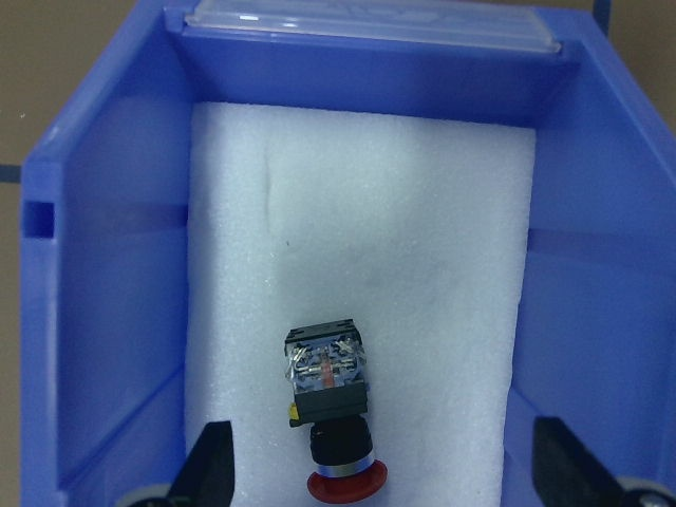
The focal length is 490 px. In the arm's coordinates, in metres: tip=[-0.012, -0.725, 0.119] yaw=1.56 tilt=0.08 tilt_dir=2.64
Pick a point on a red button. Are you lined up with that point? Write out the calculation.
Red button: pixel (330, 406)
Where the gripper would land: (365, 380)
Gap right in the image ≈ -0.016 m
Gap up in the image ≈ -0.011 m
Image right, in the arm's axes = (cos(yaw), sin(yaw)) = (cos(1.56), sin(1.56)) = (0.011, 1.000)
Image up, in the arm's axes = (-sin(yaw), cos(yaw)) = (-1.000, 0.011)
Move = gap right · image right + gap up · image up = -0.016 · (0.011, 1.000) + (-0.011) · (-1.000, 0.011) = (0.011, -0.016) m
New position = tip + move = (-0.012, -0.725) + (0.011, -0.016) = (-0.001, -0.741) m
Length of the move = √(0.011² + (-0.016)²) = 0.019 m
Lined up (within 0.02 m)? 0.019 < 0.02, so yes
